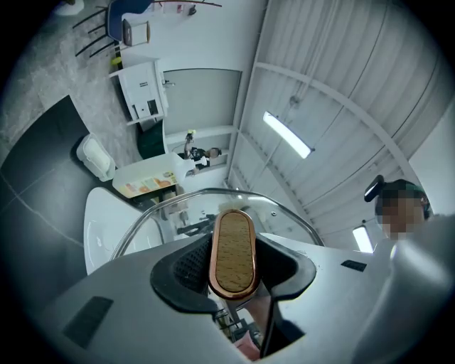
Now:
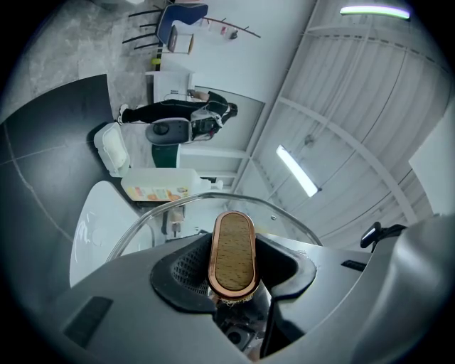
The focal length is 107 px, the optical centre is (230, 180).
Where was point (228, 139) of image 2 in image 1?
[212, 117]
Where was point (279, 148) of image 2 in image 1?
[266, 115]
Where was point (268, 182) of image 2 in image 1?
[261, 151]
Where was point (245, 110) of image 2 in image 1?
[223, 82]
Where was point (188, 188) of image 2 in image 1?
[172, 171]
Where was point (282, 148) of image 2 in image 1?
[269, 115]
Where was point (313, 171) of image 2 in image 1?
[304, 133]
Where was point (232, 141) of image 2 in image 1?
[216, 118]
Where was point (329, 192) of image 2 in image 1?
[322, 151]
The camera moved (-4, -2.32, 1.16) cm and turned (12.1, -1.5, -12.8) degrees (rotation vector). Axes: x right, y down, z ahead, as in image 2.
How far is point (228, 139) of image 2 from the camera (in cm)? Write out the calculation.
Same point in image 1: (212, 117)
Lens distortion: too large to triangulate
Depth ≈ 310.4 cm
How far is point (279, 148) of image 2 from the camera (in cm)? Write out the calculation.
Same point in image 1: (266, 115)
Lens distortion: too large to triangulate
Depth ≈ 205.0 cm
